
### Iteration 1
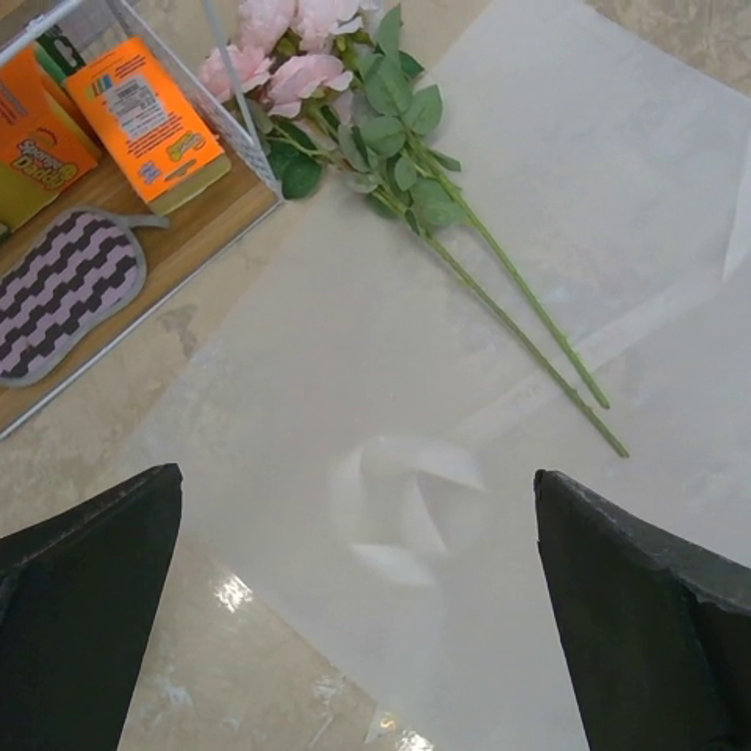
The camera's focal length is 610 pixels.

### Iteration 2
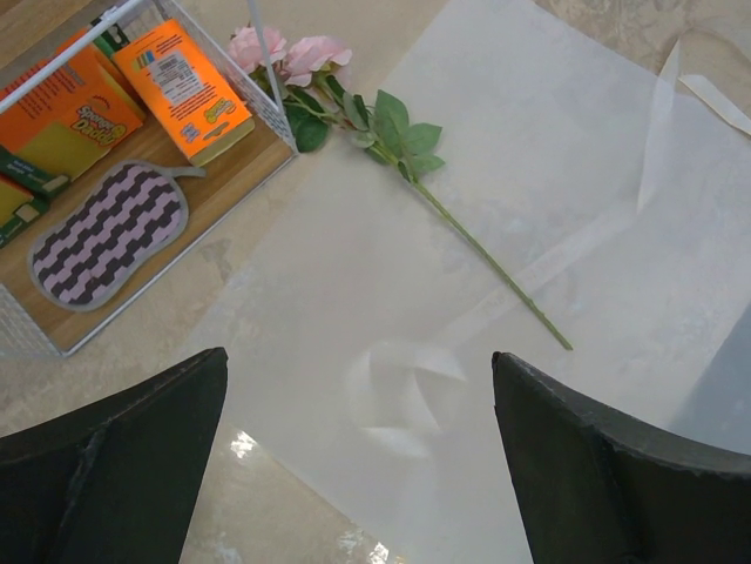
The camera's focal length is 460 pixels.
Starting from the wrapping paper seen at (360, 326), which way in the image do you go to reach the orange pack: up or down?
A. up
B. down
A
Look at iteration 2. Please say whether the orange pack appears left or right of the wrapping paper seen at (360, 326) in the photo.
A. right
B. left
B
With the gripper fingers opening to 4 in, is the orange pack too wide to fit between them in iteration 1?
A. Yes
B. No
B
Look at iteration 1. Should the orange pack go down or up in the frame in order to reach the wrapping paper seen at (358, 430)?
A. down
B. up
A
